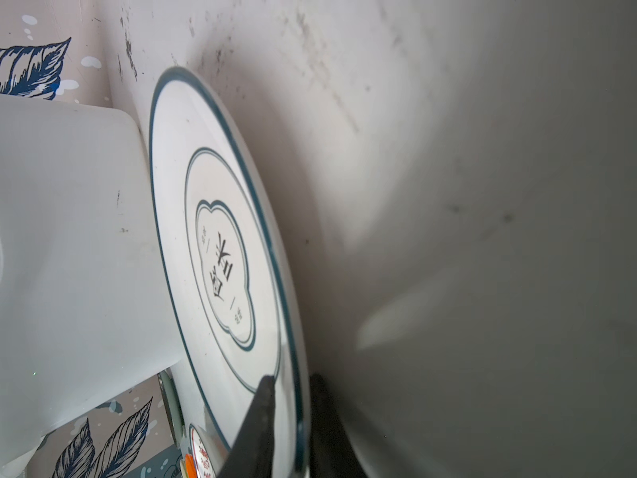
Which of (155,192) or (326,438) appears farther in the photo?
(155,192)

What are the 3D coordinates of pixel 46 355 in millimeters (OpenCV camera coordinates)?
(-199, 80, 177)

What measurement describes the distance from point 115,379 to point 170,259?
4.59 inches

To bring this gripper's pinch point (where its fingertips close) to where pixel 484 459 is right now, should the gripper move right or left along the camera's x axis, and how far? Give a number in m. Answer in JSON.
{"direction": "right", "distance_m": 0.043}

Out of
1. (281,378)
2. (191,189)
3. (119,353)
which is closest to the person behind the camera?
(281,378)

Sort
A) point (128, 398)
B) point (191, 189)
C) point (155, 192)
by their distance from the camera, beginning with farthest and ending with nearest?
1. point (128, 398)
2. point (155, 192)
3. point (191, 189)

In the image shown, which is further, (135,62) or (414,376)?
(135,62)

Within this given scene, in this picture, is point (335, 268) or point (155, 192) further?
point (155, 192)

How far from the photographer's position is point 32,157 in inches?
7.66

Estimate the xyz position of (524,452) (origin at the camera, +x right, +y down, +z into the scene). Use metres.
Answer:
(0.035, 0.034, 0.051)

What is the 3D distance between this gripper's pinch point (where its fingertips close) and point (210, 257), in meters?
0.078

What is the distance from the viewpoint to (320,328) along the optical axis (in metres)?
0.089

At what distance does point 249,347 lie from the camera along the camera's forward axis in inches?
4.95

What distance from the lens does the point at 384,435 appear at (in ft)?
0.251

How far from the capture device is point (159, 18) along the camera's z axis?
155 millimetres

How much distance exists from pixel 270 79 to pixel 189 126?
0.056 meters

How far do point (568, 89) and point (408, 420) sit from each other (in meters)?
0.068

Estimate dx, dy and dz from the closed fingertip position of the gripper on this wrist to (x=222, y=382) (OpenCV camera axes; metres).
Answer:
(-0.048, 0.032, 0.065)

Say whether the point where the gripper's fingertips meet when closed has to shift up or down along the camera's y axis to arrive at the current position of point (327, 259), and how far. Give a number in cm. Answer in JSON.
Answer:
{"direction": "up", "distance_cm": 4.3}

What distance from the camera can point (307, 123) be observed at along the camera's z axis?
7.3 centimetres

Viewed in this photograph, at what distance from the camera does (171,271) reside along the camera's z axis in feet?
0.649

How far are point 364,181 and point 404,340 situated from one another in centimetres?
3.6

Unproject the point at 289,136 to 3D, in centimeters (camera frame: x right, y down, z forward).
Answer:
(-0.9, -2.9, 8.0)

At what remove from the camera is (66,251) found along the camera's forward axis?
0.638 feet

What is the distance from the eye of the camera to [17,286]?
169 mm

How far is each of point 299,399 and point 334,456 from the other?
0.045 ft

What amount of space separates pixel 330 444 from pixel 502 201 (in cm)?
6.1
